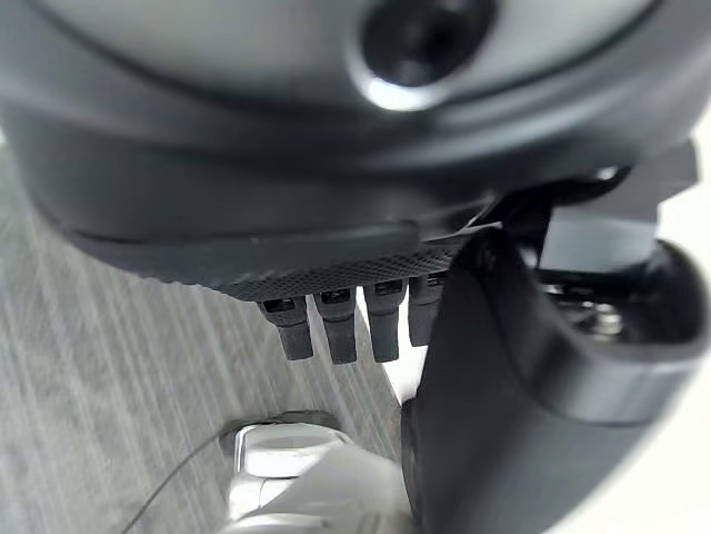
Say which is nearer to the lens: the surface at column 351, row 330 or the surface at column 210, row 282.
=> The surface at column 210, row 282.
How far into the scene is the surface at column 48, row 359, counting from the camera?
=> That's 447 mm.
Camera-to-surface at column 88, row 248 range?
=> 62 mm, roughly.
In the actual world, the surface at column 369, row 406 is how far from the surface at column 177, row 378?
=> Close to 284 mm.
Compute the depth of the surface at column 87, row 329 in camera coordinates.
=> It's 467 mm away.
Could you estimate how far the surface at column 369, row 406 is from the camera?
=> About 529 mm.
